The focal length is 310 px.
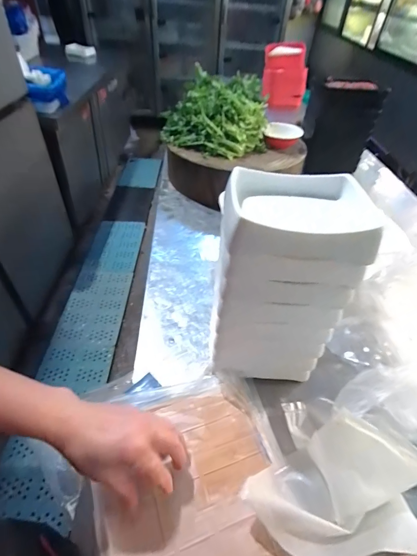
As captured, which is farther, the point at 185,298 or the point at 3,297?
the point at 3,297

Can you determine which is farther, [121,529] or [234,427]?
[234,427]

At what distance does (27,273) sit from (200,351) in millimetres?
1179

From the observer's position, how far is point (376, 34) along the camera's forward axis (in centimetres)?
193.9

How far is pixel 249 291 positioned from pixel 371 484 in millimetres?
239

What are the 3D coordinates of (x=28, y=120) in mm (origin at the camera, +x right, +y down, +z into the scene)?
(-631, -553, 1077)

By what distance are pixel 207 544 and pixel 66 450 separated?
0.18 m

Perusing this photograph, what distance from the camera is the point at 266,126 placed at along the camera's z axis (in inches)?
34.20

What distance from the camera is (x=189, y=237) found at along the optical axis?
74.2 cm

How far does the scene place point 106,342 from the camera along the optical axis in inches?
54.03

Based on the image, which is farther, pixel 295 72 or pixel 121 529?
pixel 295 72

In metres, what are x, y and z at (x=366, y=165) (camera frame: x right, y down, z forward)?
(0.761, -0.544, 1.482)

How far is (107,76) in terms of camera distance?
6.984 feet

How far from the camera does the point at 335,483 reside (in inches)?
12.75

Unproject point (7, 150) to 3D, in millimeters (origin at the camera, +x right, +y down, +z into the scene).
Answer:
(-604, -385, 923)

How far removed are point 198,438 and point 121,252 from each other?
1.56 metres

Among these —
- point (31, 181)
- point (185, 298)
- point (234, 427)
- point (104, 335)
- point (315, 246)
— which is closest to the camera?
point (315, 246)

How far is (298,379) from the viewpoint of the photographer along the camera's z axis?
473 millimetres

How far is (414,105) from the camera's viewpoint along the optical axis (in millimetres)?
1484

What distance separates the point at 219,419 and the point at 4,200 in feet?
3.42

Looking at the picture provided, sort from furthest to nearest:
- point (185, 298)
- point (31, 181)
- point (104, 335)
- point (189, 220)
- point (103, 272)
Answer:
point (103, 272) → point (104, 335) → point (31, 181) → point (189, 220) → point (185, 298)

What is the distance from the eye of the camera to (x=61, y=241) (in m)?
1.33

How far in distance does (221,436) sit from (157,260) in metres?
0.39
